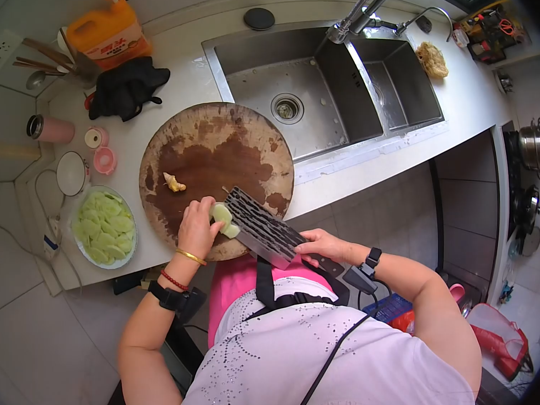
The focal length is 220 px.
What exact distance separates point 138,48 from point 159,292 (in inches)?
20.73

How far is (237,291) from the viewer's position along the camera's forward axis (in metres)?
0.428

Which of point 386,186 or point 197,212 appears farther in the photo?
point 386,186

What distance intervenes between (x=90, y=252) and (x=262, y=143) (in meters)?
0.498

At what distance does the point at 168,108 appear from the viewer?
1.443ft

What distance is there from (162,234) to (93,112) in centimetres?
37.4

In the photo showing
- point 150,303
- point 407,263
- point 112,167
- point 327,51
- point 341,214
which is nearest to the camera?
point 150,303

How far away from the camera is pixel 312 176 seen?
514 millimetres

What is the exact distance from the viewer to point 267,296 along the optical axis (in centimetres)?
33.3

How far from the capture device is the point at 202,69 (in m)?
0.442

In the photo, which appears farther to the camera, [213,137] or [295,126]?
[295,126]

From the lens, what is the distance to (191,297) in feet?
1.131

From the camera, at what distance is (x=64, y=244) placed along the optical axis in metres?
0.399

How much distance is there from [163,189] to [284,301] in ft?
1.069

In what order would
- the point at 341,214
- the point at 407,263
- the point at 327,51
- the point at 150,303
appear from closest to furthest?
the point at 150,303 < the point at 407,263 < the point at 327,51 < the point at 341,214

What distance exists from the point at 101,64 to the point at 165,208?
0.407m

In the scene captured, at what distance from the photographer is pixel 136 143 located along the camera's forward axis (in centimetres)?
44.0

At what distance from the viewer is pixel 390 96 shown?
735 millimetres

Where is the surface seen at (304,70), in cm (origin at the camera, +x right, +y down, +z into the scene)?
(13.2, -46.2, 67.1)

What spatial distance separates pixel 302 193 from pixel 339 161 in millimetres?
126

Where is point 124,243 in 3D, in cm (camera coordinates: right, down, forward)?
(-33.7, 9.7, 42.5)

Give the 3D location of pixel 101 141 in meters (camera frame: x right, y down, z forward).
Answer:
(-0.400, -0.148, 0.398)

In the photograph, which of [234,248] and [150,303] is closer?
[150,303]
